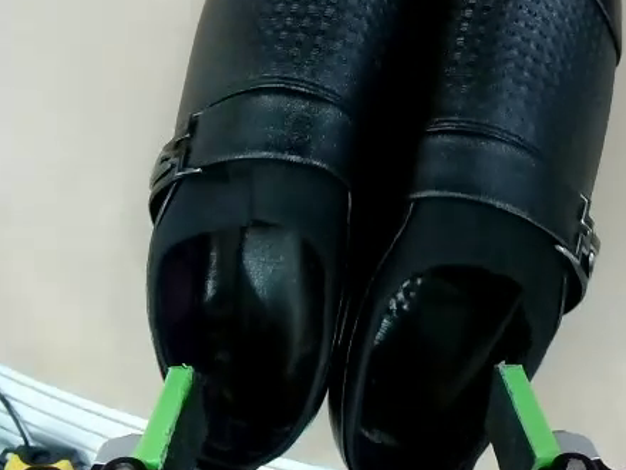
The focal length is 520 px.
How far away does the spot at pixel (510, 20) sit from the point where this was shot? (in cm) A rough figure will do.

Approximately 14 cm.

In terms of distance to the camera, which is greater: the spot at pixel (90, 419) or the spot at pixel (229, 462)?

The spot at pixel (90, 419).

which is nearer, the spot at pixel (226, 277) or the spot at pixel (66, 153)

The spot at pixel (226, 277).

